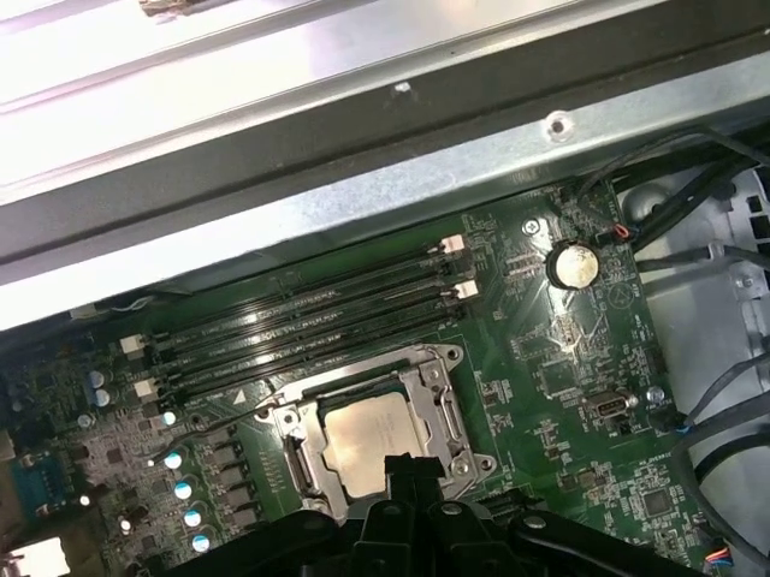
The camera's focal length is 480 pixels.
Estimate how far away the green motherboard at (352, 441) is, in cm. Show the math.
Physical size: about 31.0 cm
Edge pixels: (25, 519), (664, 368)
Size in the image = sqrt((664 - 25)^2 + (519 - 368)^2) = 657 px
Depth = focal length * physical size / size in the image = 480 * 31.0 / 657 = 22.6 cm
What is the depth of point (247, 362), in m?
0.228
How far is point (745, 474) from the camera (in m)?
0.247
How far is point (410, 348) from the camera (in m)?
0.228
